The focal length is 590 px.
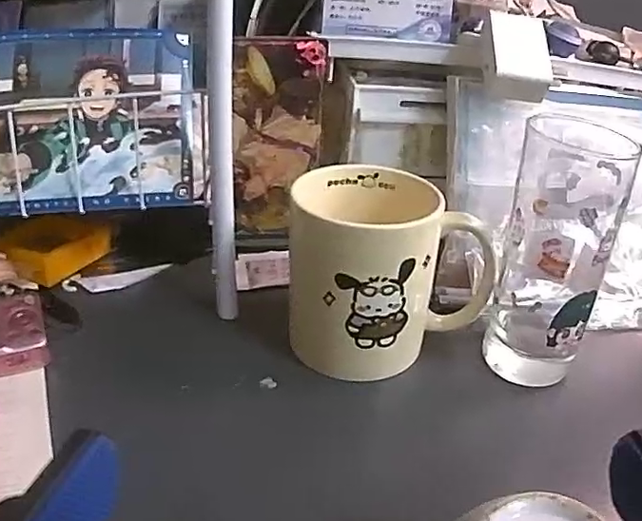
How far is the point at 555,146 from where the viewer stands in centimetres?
25.0

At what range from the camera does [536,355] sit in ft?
0.981

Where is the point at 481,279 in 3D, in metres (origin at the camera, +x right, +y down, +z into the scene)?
(0.093, 0.011, 0.330)

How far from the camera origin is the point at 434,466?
0.867 feet

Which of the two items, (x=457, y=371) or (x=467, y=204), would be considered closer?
(x=457, y=371)

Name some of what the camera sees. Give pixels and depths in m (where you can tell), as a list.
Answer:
- tall printed glass (557,251)
- cream mug (362,277): 0.279 m

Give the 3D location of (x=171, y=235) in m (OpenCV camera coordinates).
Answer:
(-0.114, -0.019, 0.434)

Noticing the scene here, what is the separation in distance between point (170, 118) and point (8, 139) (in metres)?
0.100

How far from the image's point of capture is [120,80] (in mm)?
320

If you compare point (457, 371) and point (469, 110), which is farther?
point (469, 110)

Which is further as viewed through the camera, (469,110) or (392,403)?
(469,110)

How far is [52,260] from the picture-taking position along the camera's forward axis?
1.172 feet

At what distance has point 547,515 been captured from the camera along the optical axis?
164 mm

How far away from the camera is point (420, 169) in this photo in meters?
0.418

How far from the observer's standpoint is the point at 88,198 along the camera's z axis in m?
0.317

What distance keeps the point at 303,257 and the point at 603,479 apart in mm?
190

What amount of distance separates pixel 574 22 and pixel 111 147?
0.419 m

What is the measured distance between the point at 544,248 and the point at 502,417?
94 millimetres
